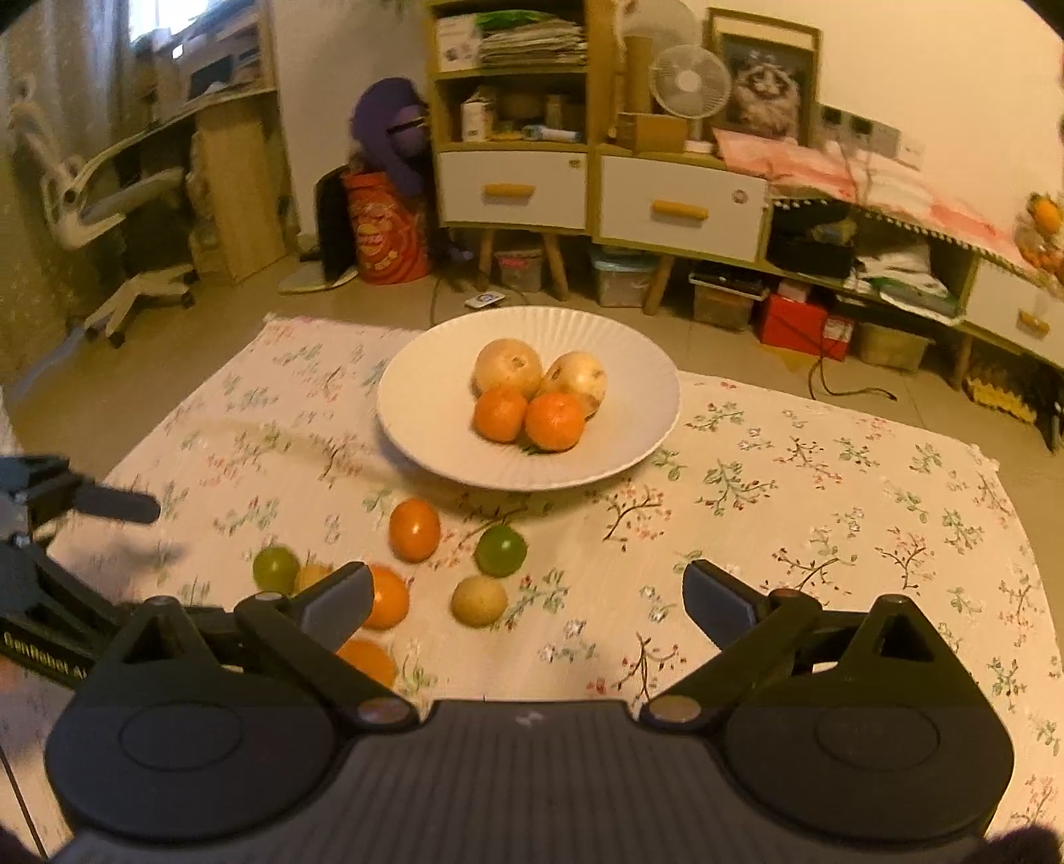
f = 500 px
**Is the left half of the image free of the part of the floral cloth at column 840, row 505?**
yes

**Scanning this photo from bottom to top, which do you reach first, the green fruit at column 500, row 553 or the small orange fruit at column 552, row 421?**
the green fruit

